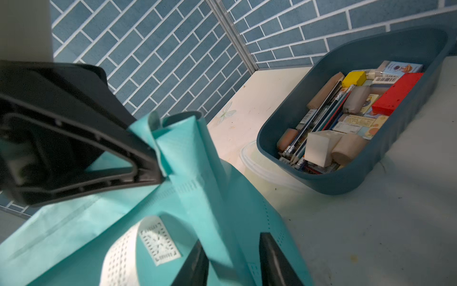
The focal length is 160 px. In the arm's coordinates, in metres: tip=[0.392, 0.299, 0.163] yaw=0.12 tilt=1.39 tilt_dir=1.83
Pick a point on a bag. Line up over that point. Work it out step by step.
Bag: at (61, 254)
Going straight down, the gripper lands: below the picture
Offset right in the picture ≈ -0.096 m
Offset up in the picture ≈ -0.005 m (measured parallel to the ground, though from here the point appears above the landing spot)
Picture right, in the arm's axes = (cos(yaw), sin(yaw)) = (cos(0.12), sin(0.12)) = (0.993, 0.120)
Picture up, in the arm's axes = (-sin(yaw), cos(yaw)) = (-0.120, 0.993)
Move = offset right × picture right + offset up × picture up = -0.096 × (0.993, 0.120) + (-0.005) × (-0.120, 0.993) = (-0.095, -0.016) m
New position = tip + move = (0.392, 0.299) + (-0.095, -0.016) = (0.297, 0.283) m
Length of the move = √((-0.095)² + (-0.016)²) = 0.096 m
Lined up to begin with (within 0.02 m)? 0.096 ≥ 0.02, so no
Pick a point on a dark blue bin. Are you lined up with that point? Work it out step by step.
Dark blue bin: at (421, 45)
Going straight down, the gripper lands: below the picture
Offset right in the picture ≈ 0.252 m
Offset up in the picture ≈ 0.223 m
Picture right, in the arm's axes = (cos(yaw), sin(yaw)) = (cos(0.12), sin(0.12)) = (0.993, 0.120)
Picture up, in the arm's axes = (-sin(yaw), cos(yaw)) = (-0.120, 0.993)
Move = offset right × picture right + offset up × picture up = 0.252 × (0.993, 0.120) + 0.223 × (-0.120, 0.993) = (0.223, 0.252) m
New position = tip + move = (0.392, 0.299) + (0.223, 0.252) = (0.615, 0.551) m
Length of the move = √(0.223² + 0.252²) = 0.337 m
Lined up (within 0.02 m)? 0.337 ≥ 0.02, so no
